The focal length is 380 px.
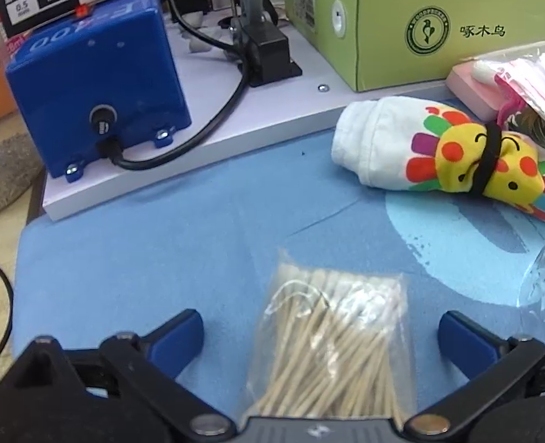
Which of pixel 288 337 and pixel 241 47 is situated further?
pixel 241 47

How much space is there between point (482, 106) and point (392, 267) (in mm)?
137

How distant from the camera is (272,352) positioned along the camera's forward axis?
13.5cm

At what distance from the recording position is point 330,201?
0.191m

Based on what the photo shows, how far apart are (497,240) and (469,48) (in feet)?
0.468

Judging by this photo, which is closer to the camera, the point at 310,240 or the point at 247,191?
the point at 310,240

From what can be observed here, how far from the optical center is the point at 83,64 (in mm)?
169

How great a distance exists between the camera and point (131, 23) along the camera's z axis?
0.537 feet

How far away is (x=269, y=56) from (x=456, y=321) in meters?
0.194

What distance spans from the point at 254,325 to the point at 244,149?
0.107 meters

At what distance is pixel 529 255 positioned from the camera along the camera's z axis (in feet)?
0.506

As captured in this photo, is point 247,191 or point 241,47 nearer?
point 247,191

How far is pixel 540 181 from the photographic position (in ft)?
0.485

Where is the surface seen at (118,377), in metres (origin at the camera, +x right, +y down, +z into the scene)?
(-0.037, 0.036, 0.078)

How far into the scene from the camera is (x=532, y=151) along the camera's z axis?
0.501 feet

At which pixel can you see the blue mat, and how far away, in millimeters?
(149, 252), 182 millimeters

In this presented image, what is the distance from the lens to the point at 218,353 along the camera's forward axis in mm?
147

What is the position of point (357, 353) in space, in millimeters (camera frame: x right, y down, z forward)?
(29, 47, 125)
